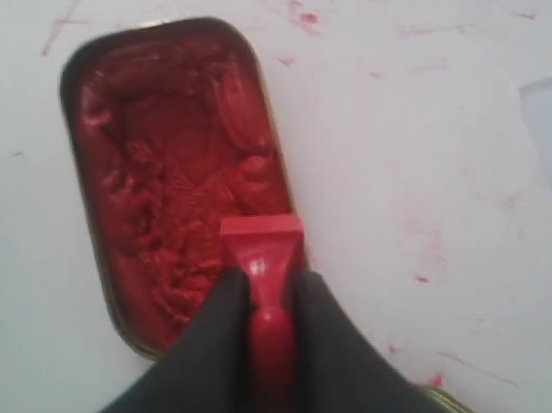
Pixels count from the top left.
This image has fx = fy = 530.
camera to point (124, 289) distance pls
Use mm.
Somewhere near 205 millimetres.
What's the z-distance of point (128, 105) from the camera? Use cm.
I'd estimate 20.6 centimetres.
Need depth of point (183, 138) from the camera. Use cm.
It's 21.2 centimetres away.
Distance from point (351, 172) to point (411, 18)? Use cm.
Estimated: 7.9 centimetres.
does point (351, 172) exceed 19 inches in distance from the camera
no
